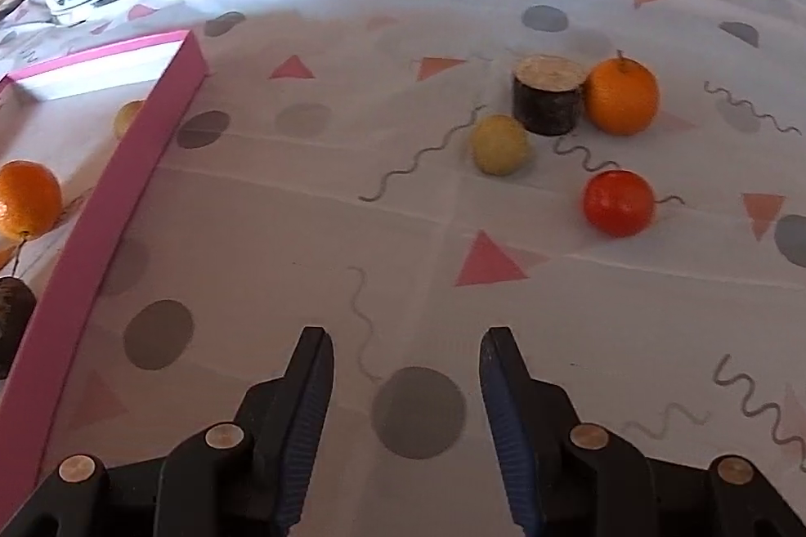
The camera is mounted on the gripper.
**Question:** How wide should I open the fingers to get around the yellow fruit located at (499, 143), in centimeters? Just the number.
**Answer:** 2.6

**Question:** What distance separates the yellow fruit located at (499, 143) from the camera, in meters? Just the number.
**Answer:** 0.212

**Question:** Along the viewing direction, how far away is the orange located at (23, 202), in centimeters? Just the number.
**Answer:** 18.6

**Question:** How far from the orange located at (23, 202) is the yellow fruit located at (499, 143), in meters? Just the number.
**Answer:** 0.222

